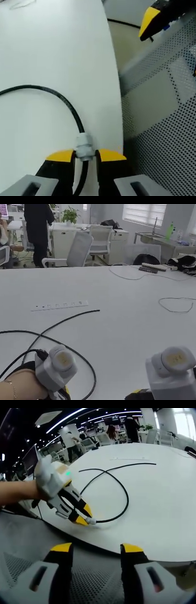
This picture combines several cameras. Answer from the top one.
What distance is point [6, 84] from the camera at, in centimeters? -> 16.2 centimeters.
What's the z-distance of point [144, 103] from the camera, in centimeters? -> Maybe 17.5 centimeters.
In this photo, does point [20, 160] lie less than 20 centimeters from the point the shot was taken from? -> yes
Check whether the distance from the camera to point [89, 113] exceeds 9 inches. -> no
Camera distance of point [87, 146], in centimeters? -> The depth is 11.2 centimeters.
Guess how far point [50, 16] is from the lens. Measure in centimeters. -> The camera is 30.4 centimeters from point [50, 16].
